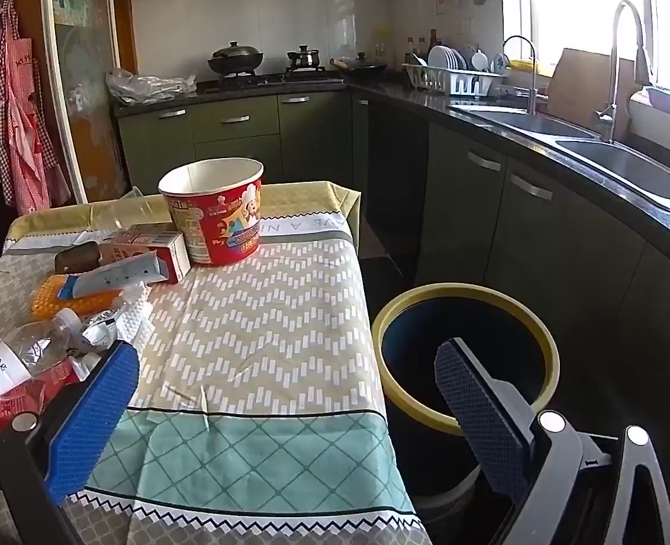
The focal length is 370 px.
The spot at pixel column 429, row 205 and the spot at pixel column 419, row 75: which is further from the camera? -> spot at pixel column 419, row 75
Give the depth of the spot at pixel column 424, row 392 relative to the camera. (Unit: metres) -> 0.50
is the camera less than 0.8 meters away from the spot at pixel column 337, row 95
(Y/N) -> N
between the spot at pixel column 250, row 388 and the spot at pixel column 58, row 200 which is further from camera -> spot at pixel column 58, row 200
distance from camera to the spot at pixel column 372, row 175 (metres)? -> 1.70
